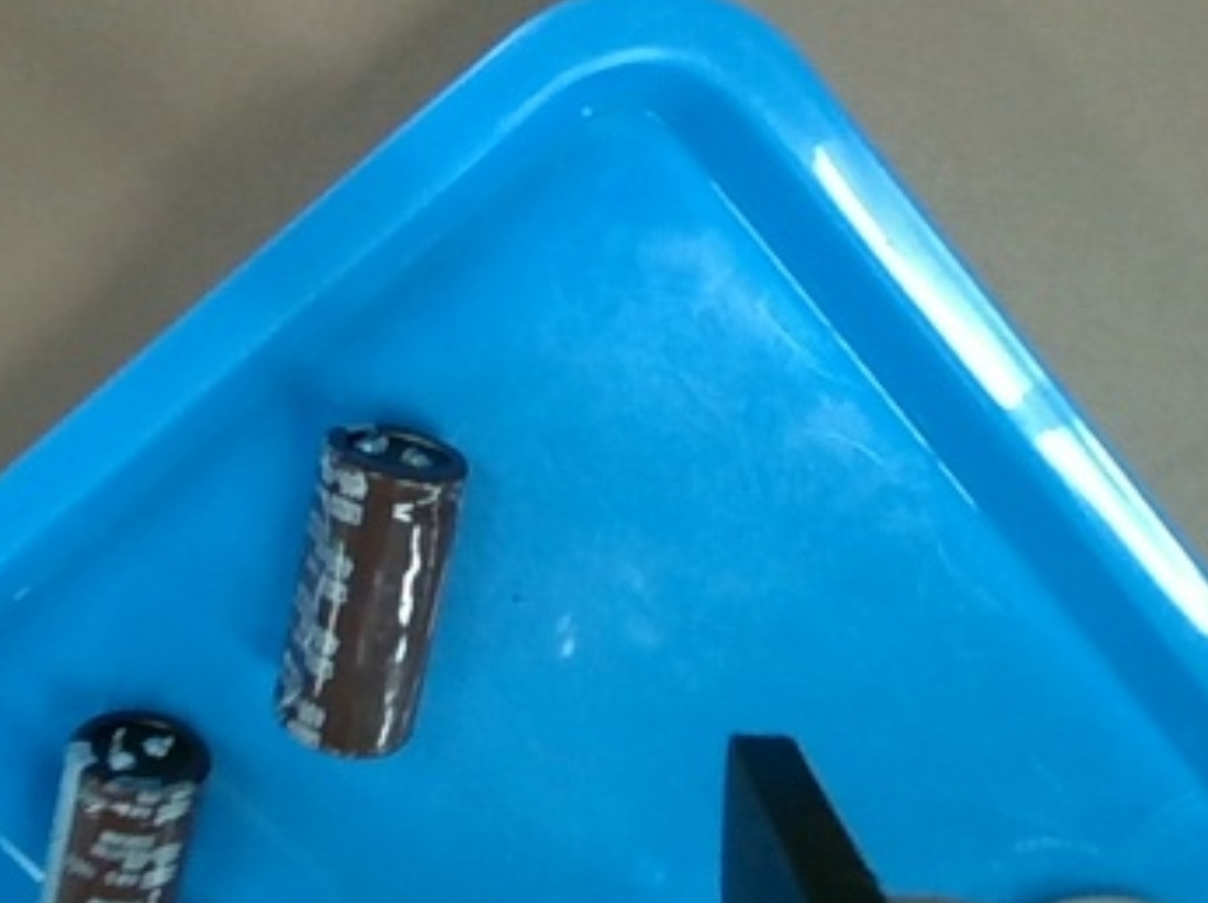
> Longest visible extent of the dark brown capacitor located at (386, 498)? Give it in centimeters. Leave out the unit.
6.5
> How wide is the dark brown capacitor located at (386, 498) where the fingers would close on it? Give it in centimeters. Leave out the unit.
2.7
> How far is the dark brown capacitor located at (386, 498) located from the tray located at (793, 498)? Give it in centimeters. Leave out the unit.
9.1
